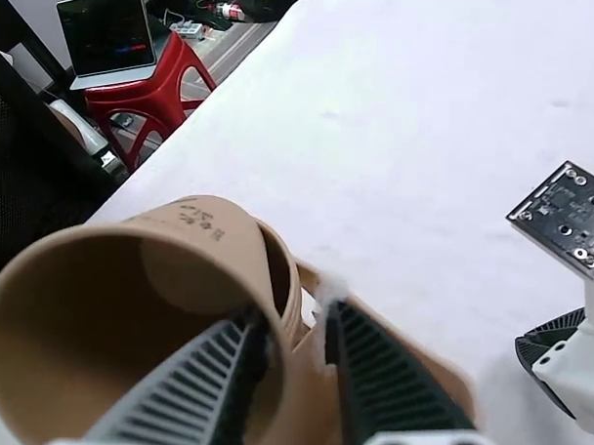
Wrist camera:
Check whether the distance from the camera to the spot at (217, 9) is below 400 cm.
yes
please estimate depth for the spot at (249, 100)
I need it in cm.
52.6 cm
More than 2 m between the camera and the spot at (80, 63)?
no
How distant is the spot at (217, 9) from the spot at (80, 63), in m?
1.019 m
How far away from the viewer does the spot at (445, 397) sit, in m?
0.090 m
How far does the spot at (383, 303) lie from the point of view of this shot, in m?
0.336 m
